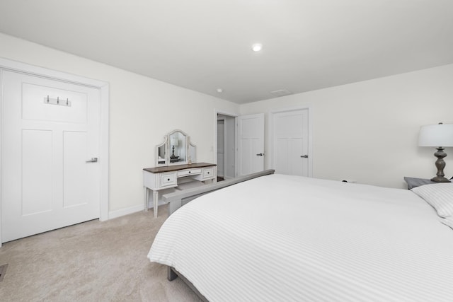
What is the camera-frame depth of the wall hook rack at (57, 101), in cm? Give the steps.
Edge pixels: (43, 98), (71, 103)
Real span across the view ≈ 35.8 cm
Span in the image = √((71 - 43)² + (103 - 98)²) = 28 px
Focal length ≈ 170 px
Distance = focal length × real span / span in the image = 170 × 35.8 / 28 = 217.4 cm
